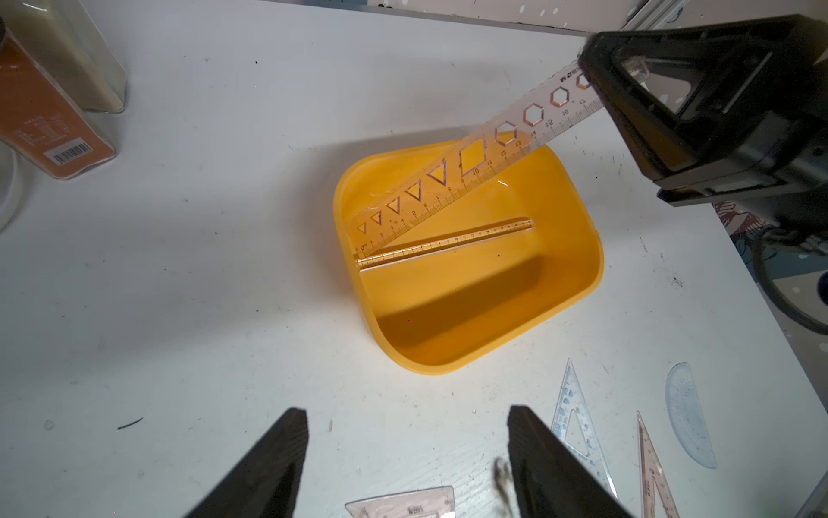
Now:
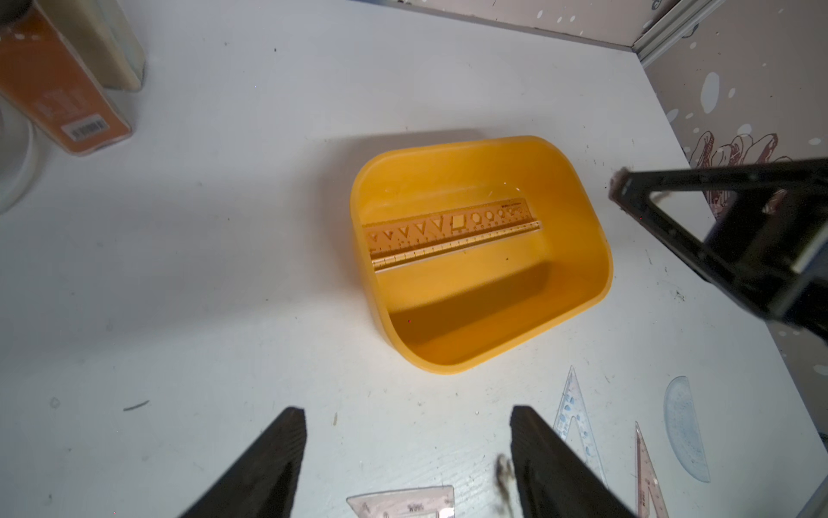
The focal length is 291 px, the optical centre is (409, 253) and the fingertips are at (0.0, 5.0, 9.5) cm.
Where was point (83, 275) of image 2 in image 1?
[73, 297]
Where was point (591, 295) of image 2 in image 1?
[584, 285]
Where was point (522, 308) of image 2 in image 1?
[516, 303]
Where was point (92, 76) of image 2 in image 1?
[71, 101]
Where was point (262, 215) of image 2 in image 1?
[248, 227]
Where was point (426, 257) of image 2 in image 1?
[415, 256]
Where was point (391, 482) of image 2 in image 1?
[390, 485]
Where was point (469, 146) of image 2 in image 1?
[454, 144]
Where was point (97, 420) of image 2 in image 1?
[91, 440]
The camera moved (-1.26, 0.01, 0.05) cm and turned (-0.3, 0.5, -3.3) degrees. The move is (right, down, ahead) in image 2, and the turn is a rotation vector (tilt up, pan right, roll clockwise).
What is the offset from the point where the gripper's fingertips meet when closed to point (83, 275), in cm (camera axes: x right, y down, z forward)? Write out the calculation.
Match in image 1: (73, 297)
Lens distortion: small
Corrected for the turn = (73, 297) rotated by (0.3, -0.5, 3.3) degrees = (65, 276)
Shift in x = 65 - 83 = -18 px
Pixels from centre = 65 - 409 = -344 px
Depth = (focal length * move right - pixels from centre * move ahead) / shift = (291 * (-1.26) - (-344) * 0.05) / (-18) = (-366.66 - (-17.2)) / (-18) = -349.46 / (-18) = 19.4 cm
Right of the camera: about -21.9 cm
Down from the camera: about 1.4 cm
From the fingertips = (right, down, depth) - fingertips = (-21.9, 1.4, 19.4) - (0.0, 5.0, 9.5) = (-21.9, -3.6, 9.9) cm
If I closed now, would that point be between the fingertips? no
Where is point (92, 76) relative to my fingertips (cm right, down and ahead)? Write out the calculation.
Match in image 1: (71, 101)
Lens distortion: small
Corrected for the turn = (71, 101) rotated by (0.3, -0.5, 3.3) degrees = (73, 78)
Shift in x = 73 - 92 = -19 px
Pixels from centre = 73 - 409 = -336 px
Depth = (focal length * move right - pixels from centre * move ahead) / shift = (291 * (-1.26) - (-336) * 0.05) / (-19) = (-366.66 - (-16.8)) / (-19) = -349.86 / (-19) = 18.4 cm
Right of the camera: about -20.2 cm
Down from the camera: about -10.5 cm
From the fingertips = (right, down, depth) - fingertips = (-20.2, -10.5, 18.4) - (0.0, 5.0, 9.5) = (-20.2, -15.5, 8.9) cm
If I closed now, would that point be between the fingertips? no
